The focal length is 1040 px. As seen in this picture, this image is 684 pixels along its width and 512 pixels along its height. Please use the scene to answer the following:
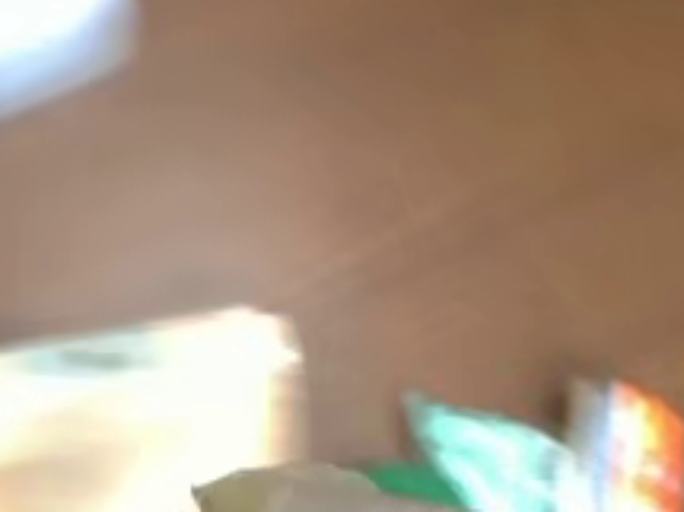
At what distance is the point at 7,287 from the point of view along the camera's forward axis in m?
0.444

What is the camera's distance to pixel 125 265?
0.462m

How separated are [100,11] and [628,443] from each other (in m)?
0.295

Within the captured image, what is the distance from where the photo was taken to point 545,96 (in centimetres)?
54.9

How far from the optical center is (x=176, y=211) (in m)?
0.476

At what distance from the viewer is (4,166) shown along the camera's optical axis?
0.458 metres

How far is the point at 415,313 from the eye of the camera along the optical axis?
496 mm

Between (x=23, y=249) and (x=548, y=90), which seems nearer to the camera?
(x=23, y=249)

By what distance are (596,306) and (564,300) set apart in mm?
18

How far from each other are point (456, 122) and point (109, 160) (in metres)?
0.175

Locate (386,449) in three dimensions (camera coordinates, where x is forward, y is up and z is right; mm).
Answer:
(474, -90, 20)

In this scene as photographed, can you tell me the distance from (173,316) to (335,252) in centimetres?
8.4

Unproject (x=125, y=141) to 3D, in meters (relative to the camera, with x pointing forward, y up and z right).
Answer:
(0.478, 0.052, -0.100)

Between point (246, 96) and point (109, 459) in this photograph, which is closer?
point (109, 459)

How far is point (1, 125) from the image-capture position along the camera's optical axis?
1.519ft

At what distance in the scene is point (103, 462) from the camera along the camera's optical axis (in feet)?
1.355

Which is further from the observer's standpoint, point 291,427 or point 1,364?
point 291,427

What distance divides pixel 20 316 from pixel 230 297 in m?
0.093

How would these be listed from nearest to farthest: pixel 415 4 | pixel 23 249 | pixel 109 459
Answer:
pixel 109 459 → pixel 23 249 → pixel 415 4

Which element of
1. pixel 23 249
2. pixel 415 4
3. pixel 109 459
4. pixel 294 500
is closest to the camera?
pixel 294 500

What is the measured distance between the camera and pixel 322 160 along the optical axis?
0.503 m

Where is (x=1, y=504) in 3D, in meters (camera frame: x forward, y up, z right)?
(0.404, -0.100, -0.137)

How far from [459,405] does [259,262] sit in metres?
0.116
